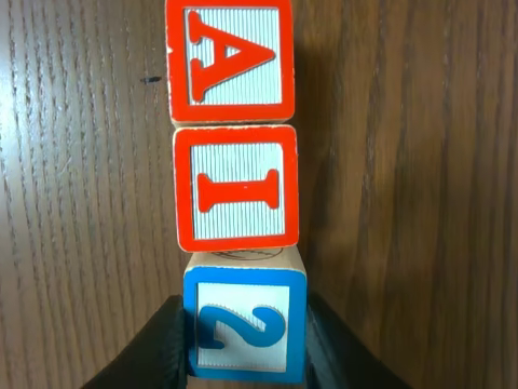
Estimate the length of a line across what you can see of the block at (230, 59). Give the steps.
Physical size ~ 2.8 cm
Edge pixels: (167, 62), (292, 58)
Apparent size = sqrt((292 - 167)**2 + (62 - 58)**2) = 125 px
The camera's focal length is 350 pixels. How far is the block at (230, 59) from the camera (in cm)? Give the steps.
Depth = focal length * physical size / apparent size = 350 * 2.8 / 125 = 7.8 cm
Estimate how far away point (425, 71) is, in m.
0.12
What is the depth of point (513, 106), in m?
0.12
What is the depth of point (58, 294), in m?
0.11
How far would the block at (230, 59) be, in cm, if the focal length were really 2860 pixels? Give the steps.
Depth = focal length * physical size / apparent size = 2860 * 2.8 / 125 = 64.1 cm
